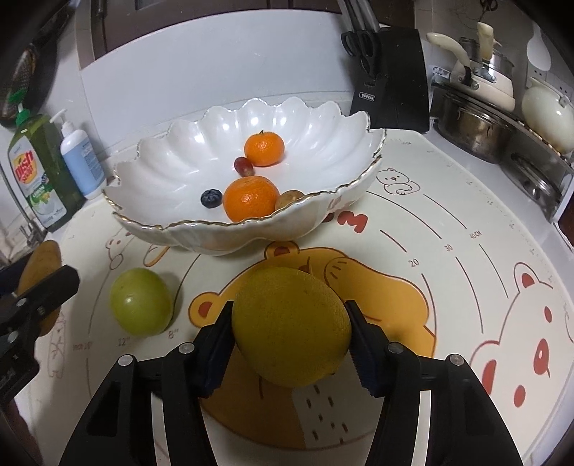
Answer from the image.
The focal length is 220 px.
measured distance the spot at 189,166 to the spot at 225,73 (inches) ... 7.8
the yellow-green lemon near 290,329 depth (inches) ... 3.1
camera-to-green apple near 140,302 distance (inches) ... 4.4
the spot at 351,104 distance from viewpoint (inches) ... 14.2
real distance the yellow-green lemon near 290,329 to the green apple near 140,302 (inches) ... 3.8
closer: the spot at 225,73 or the spot at 205,374 ... spot at 205,374
camera depth of the spot at 309,148 (inches) ... 10.5
larger camera distance the spot at 217,207 or the spot at 189,166 ... spot at 189,166
